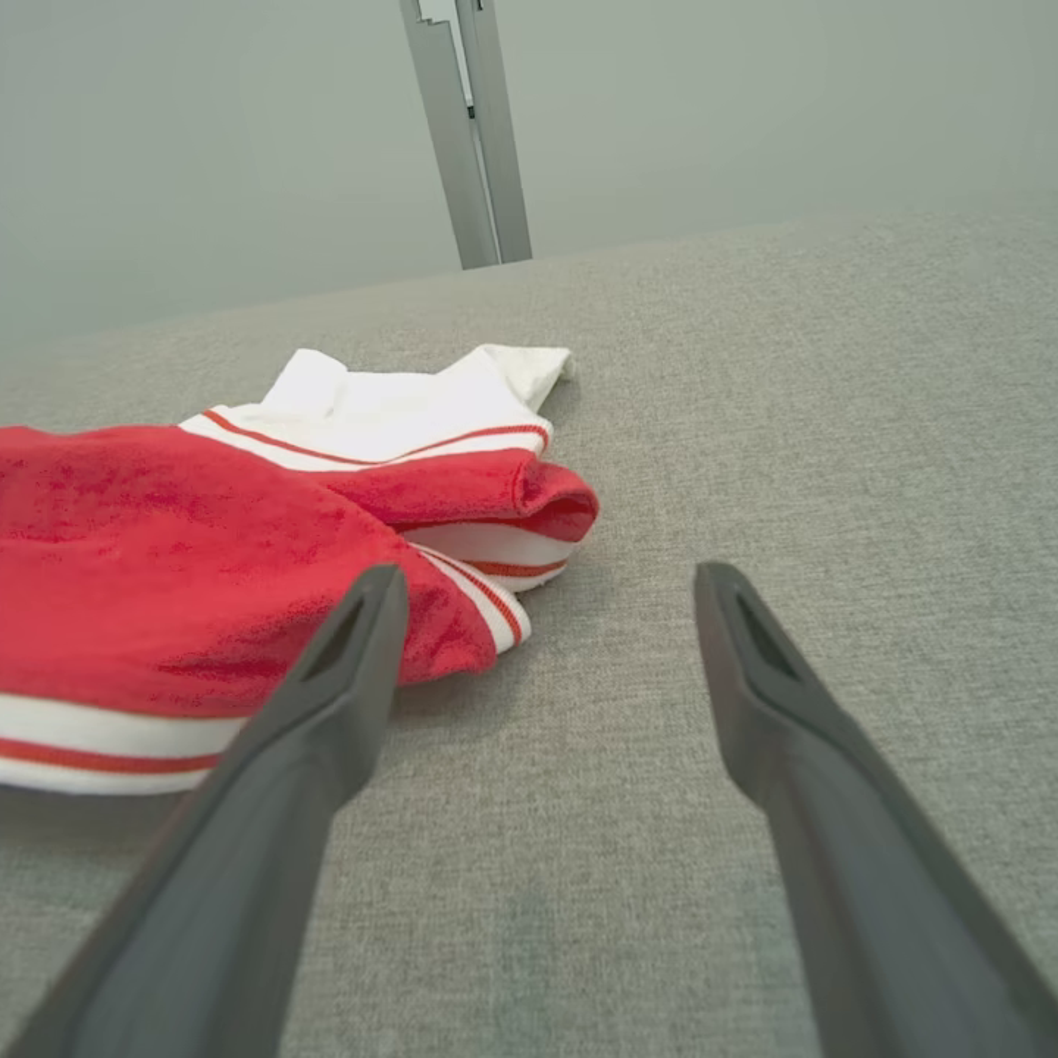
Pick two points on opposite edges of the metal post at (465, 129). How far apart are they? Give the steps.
Actual span ~ 7.3 cm
Edges: (429, 135), (512, 122)
Apparent span = sqrt((512 - 429)**2 + (135 - 122)**2) = 84 px
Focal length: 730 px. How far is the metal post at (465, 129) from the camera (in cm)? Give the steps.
Distance from the camera = focal length * actual span / apparent span = 730 * 7.3 / 84 = 63.4 cm
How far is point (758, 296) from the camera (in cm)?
32.4
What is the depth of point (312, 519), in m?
0.17
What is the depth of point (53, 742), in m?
0.15
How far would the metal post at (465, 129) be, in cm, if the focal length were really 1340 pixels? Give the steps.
Distance from the camera = focal length * actual span / apparent span = 1340 * 7.3 / 84 = 116.5 cm
